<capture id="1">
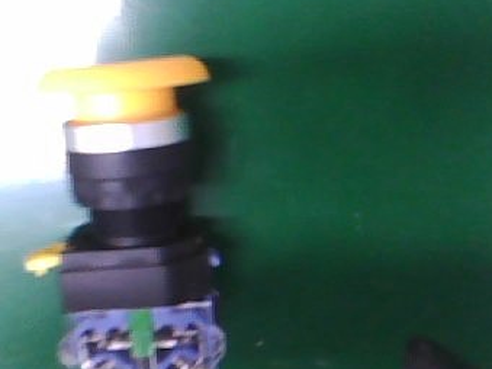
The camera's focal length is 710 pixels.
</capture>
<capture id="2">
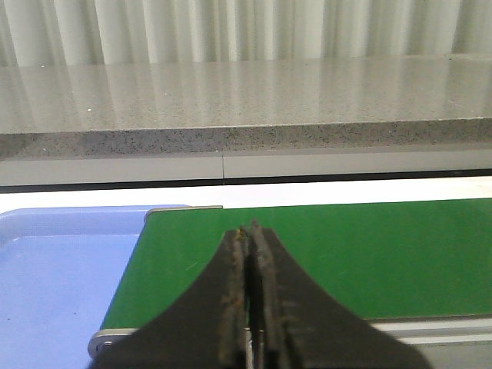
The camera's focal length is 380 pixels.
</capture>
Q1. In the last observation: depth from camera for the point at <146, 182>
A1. 556 mm

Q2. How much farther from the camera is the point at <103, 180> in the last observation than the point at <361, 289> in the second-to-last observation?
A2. 358 mm

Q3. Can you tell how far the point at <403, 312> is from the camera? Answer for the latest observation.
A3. 251 mm

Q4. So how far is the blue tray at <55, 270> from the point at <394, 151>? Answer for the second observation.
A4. 452 mm

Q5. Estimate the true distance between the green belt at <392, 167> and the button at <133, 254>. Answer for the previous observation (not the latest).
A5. 71 mm

